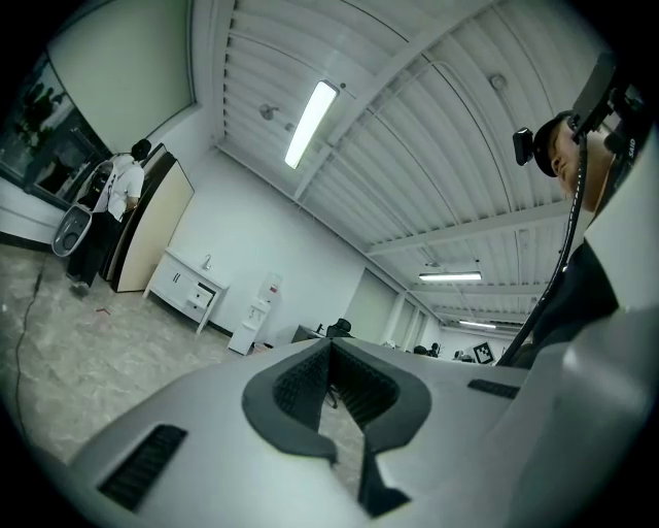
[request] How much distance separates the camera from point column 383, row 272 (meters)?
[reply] 4.12 m
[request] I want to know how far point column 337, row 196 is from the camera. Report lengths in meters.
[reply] 2.64 m
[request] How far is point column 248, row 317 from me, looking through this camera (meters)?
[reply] 2.11 m
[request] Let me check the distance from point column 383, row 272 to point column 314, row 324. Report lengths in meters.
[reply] 2.29 m
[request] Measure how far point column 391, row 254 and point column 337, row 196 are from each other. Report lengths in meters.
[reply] 1.85 m
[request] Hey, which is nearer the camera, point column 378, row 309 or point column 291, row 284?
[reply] point column 291, row 284
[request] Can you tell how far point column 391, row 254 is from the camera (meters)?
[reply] 3.50 m
